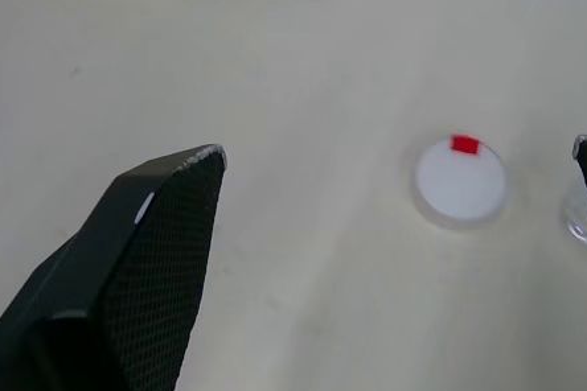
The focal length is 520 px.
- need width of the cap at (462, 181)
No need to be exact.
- Approximately 4 cm.
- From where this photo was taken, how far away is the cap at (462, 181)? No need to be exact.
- Approximately 21 cm.
